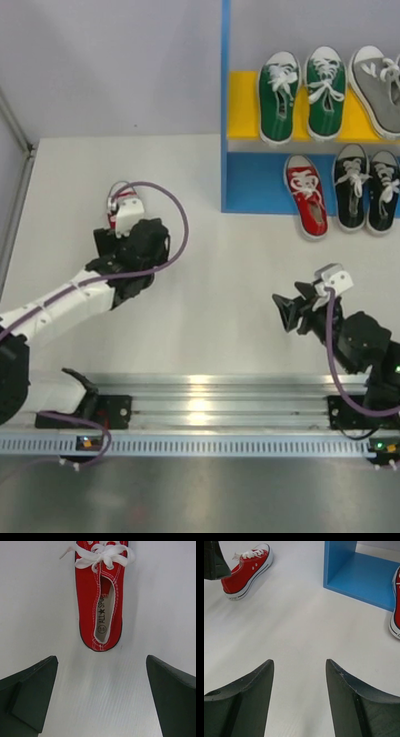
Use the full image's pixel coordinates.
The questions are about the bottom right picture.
What distance lies between the loose red shoe at <249, 570> and the tips of the gripper?
409 millimeters
